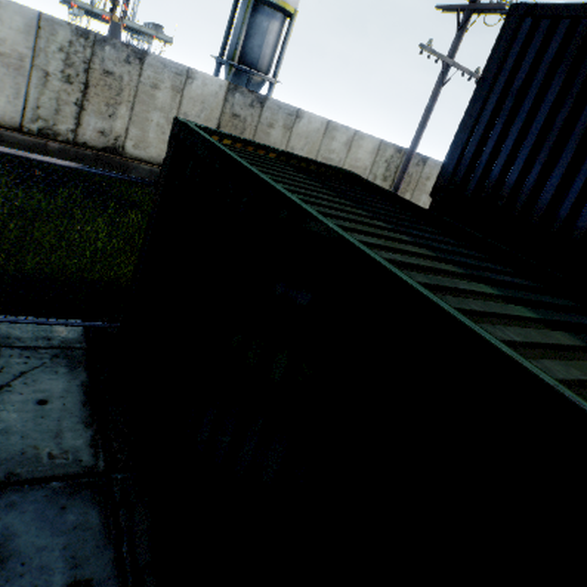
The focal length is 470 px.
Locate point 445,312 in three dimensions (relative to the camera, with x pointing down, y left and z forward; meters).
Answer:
(0.07, -0.61, 1.87)

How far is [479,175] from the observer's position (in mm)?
6765

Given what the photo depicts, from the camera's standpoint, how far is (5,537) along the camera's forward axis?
3.70 metres

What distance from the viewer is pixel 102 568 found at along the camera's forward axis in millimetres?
3728

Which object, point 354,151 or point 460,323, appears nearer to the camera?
point 460,323

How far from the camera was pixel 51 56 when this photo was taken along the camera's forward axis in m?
11.5

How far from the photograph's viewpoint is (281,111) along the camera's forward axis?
14.7m

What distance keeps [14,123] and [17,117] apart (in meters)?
0.17

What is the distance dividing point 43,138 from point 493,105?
36.5ft

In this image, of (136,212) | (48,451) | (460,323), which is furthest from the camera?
(136,212)

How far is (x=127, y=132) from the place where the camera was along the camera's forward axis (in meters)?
13.1

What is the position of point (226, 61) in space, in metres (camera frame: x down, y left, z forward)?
(-15.27, 4.29, 29.92)

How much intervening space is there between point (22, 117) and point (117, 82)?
2505 millimetres

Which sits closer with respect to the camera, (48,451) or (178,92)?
(48,451)

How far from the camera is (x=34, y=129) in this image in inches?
479

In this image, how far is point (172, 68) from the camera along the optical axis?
12.8 metres

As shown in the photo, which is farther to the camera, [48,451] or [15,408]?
[15,408]

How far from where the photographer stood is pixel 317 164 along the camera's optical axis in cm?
614

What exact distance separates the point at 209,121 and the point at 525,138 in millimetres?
10066

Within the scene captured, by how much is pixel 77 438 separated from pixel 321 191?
333 centimetres

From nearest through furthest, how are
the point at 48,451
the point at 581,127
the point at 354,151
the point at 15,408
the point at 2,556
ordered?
the point at 2,556, the point at 48,451, the point at 15,408, the point at 581,127, the point at 354,151

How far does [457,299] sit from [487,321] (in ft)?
0.65

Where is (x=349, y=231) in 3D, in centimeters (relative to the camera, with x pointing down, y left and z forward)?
(-46, -41, 333)
